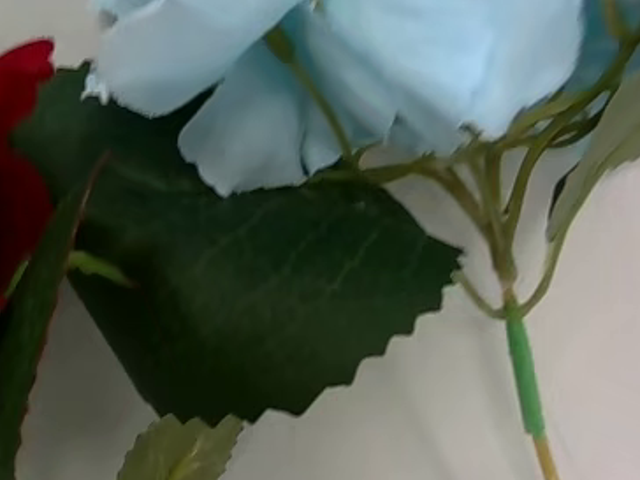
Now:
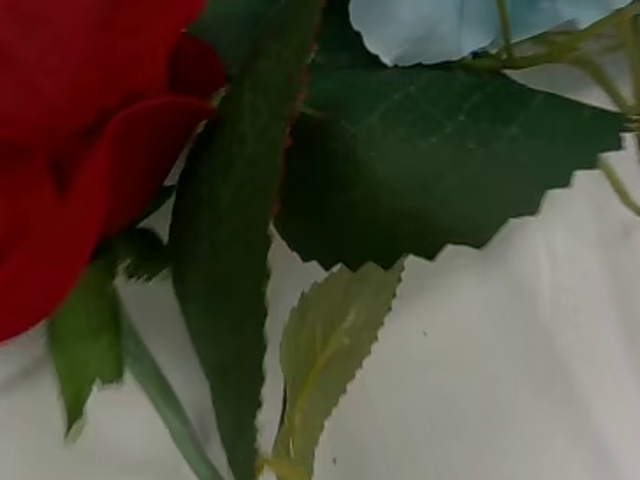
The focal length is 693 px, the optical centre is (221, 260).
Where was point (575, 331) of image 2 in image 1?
[440, 422]
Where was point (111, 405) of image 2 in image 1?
out of view
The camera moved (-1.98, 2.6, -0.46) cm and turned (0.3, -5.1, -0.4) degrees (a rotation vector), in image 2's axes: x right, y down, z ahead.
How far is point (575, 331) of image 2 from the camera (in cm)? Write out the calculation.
Match in image 1: (440, 422)
Lens distortion: small
Corrected for the turn = (440, 422) rotated by (-0.3, 5.1, 0.4) degrees = (509, 433)
Shift in y = 433 - 331 = 102 px
Pixels from centre = 433 - 260 = 173 px
Depth = (focal length * move down - pixels from centre * move ahead) / shift = (693 * 2.6 - 173 * (-0.46)) / 102 = (1801.8 - (-79.58)) / 102 = 1881.38 / 102 = 18.4 cm
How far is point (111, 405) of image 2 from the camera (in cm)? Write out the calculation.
Match in image 1: out of view, so can't triangulate
Depth by eye ~ 14.8 cm
